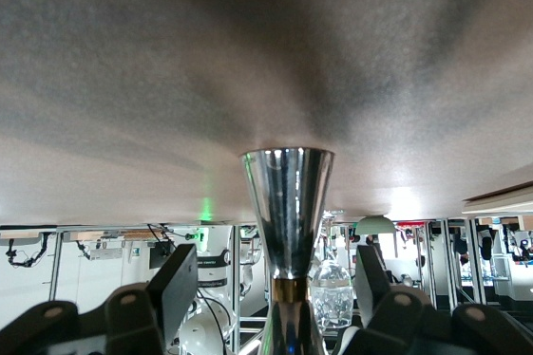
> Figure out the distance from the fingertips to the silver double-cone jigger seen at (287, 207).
1.5 in
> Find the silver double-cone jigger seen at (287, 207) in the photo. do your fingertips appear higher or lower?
lower
